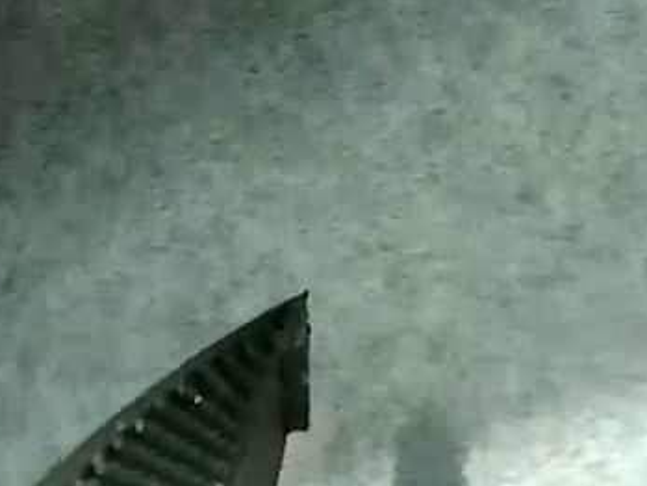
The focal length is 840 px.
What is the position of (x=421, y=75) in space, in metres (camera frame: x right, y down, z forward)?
(0.018, -0.031, 0.152)

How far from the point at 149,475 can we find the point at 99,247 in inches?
3.07

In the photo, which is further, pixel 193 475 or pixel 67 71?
pixel 67 71

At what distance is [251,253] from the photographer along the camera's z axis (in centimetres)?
15.6

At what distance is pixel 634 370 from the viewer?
0.444 feet

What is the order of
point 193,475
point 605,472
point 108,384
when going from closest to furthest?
point 193,475 → point 605,472 → point 108,384

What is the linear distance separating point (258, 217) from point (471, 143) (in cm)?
4.2

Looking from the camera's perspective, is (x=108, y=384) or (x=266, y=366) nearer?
(x=266, y=366)

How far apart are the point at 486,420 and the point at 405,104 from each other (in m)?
0.057

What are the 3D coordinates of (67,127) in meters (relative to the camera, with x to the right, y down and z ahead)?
(-0.051, -0.023, 0.170)

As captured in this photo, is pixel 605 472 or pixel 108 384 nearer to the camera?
pixel 605 472

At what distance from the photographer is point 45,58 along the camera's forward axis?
0.174m

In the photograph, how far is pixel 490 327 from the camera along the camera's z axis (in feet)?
0.468

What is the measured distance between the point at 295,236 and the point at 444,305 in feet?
0.099

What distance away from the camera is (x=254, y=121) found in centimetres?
15.9

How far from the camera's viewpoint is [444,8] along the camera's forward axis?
153mm

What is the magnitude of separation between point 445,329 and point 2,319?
87 mm

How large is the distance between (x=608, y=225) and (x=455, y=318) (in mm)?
30

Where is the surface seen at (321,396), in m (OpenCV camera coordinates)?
(0.000, 0.027, 0.149)

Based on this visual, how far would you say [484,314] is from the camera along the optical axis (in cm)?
14.3

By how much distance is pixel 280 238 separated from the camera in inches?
6.09

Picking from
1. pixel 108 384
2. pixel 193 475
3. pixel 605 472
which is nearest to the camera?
pixel 193 475

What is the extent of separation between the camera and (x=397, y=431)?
0.473 ft
